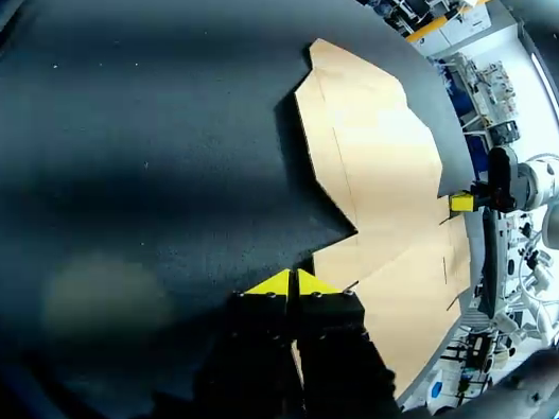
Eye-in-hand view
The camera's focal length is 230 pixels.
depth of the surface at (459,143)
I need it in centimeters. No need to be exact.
Looks like 43 cm.
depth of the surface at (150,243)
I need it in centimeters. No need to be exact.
Looks like 9 cm.
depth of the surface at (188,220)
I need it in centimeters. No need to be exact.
Looks like 10 cm.
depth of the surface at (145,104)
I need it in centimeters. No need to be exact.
Looks like 10 cm.
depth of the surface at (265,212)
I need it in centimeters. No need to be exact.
Looks like 13 cm.
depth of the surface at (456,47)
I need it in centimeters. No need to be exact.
Looks like 227 cm.
